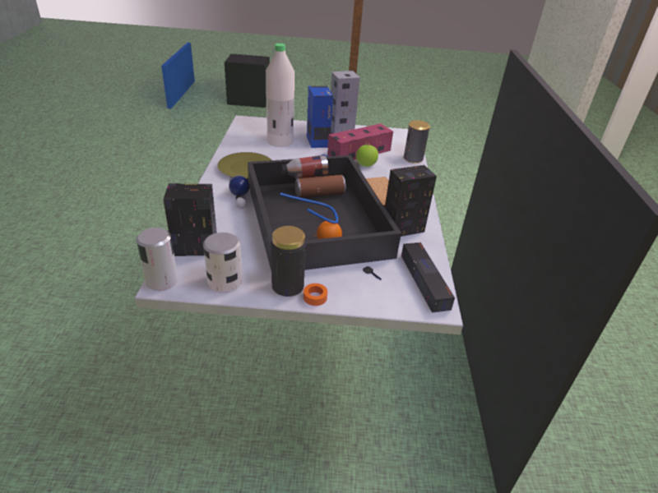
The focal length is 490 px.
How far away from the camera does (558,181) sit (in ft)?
3.872

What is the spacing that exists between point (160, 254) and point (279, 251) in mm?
237

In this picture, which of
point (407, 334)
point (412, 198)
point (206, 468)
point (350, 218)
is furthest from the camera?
point (407, 334)

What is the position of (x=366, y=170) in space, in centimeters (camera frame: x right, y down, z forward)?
(11.6, -23.6, 151.1)

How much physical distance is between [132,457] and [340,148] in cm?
111.0

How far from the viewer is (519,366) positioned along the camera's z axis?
132.2 centimetres

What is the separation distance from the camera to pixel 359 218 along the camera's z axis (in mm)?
1285

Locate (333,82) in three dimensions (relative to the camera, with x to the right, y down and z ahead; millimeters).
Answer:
(15, -546, 1622)

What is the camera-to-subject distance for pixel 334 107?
1.649 meters

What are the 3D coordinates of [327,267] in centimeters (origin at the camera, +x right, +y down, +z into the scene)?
(-0.3, 4.8, 112.0)

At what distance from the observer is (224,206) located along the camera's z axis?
4.262 ft

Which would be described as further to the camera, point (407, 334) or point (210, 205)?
point (407, 334)

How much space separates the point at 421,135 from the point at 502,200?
1.111ft

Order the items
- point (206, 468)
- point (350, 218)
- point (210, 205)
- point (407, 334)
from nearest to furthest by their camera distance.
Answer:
point (210, 205) → point (350, 218) → point (206, 468) → point (407, 334)

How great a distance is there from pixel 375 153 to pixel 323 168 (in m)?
0.237

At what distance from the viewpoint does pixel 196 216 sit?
106.0 centimetres

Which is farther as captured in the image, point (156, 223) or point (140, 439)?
point (156, 223)

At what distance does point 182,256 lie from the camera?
1120 millimetres

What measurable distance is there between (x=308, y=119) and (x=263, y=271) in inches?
27.86

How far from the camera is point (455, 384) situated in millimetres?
1709

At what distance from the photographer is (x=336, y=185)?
52.78 inches

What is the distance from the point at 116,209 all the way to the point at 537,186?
6.557ft

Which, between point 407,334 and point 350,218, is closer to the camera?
point 350,218
